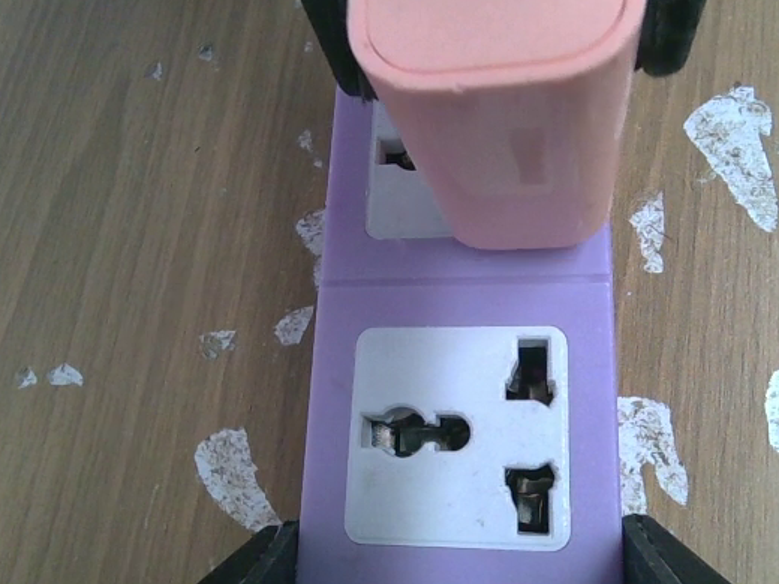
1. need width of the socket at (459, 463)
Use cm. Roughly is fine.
Approximately 3cm.
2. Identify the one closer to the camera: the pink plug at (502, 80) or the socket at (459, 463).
The pink plug.
